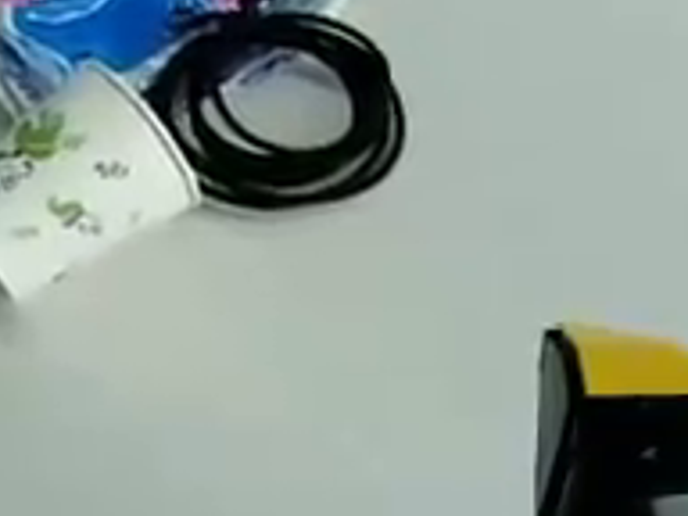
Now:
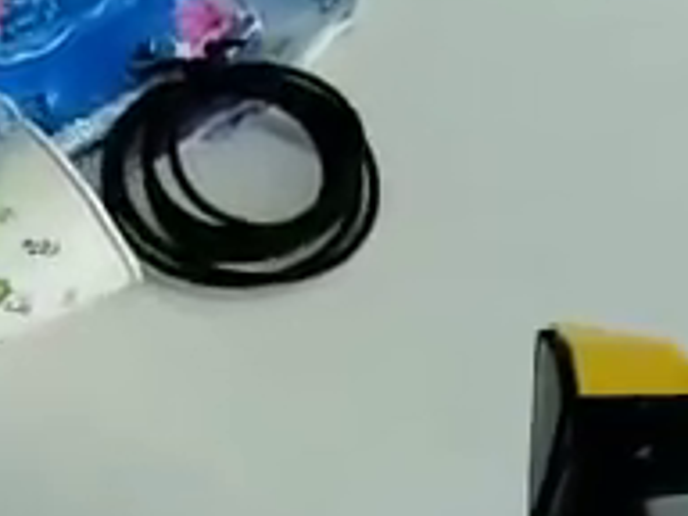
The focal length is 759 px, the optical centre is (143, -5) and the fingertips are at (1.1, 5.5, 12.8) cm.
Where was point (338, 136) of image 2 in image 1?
[365, 77]
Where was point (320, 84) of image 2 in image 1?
[346, 29]
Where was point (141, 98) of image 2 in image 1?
[181, 50]
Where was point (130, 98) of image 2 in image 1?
[170, 51]
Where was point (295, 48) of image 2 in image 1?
[319, 1]
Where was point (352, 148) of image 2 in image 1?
[379, 88]
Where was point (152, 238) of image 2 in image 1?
[204, 166]
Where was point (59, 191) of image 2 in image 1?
[125, 118]
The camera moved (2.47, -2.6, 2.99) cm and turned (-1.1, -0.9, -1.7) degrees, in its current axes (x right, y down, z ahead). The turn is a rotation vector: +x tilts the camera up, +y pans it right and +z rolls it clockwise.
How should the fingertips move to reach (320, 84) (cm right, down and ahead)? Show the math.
In image 1: (346, 29)
Lens distortion: small
Corrected for the turn = (346, 29) rotated by (1.1, 0.9, 1.7) degrees = (358, 21)
Parallax in y = 21 - 84 = -63 px
Pixels from centre = 21 - (-5) = 26 px
Depth = (focal length · move down - pixels from centre · move ahead) / parallax = (759 · (-2.6) - 26 · 2.99) / (-63) = (-1973.4 - 77.74) / (-63) = -2051.14 / (-63) = 32.6 cm
Right of the camera ≈ 7.8 cm
Down from the camera ≈ 3.9 cm
From the fingertips = (right, down, depth) - fingertips = (7.8, 3.9, 32.6) - (1.1, 5.5, 12.8) = (6.7, -1.6, 19.8) cm
Would closing now pinch that exact spot? no
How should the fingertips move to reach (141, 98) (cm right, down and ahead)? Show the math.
In image 1: (181, 50)
Lens distortion: small
Corrected for the turn = (181, 50) rotated by (1.1, 0.9, 1.7) degrees = (191, 37)
Parallax in y = 37 - 98 = -61 px
Pixels from centre = 37 - (-5) = 42 px
Depth = (focal length · move down - pixels from centre · move ahead) / parallax = (759 · (-2.6) - 42 · 2.99) / (-61) = (-1973.4 - 125.58) / (-61) = -2098.98 / (-61) = 34.4 cm
Right of the camera = (x - centre x) · depth / focal length = (141 - 143) · 34.4 / 759 = -0.1 cm
Down from the camera = (y - centre y) · depth / focal length = (98 - (-5)) · 34.4 / 759 = 4.7 cm
From the fingertips = (right, down, depth) - fingertips = (-0.1, 4.7, 34.4) - (1.1, 5.5, 12.8) = (-1.2, -0.8, 21.6) cm
Would closing now pinch that exact spot? no
